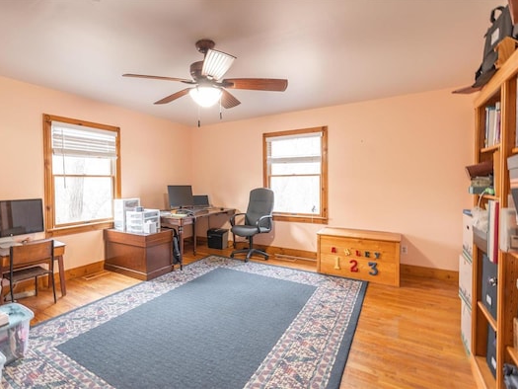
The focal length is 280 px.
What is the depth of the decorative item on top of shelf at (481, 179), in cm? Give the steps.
Opposite edges: (480, 162), (480, 194)
True size ~ 22.1 cm
Size in the image = 194 - 162 = 32 px
Distance from the camera = focal length * true size / size in the image = 280 * 22.1 / 32 = 193.4 cm
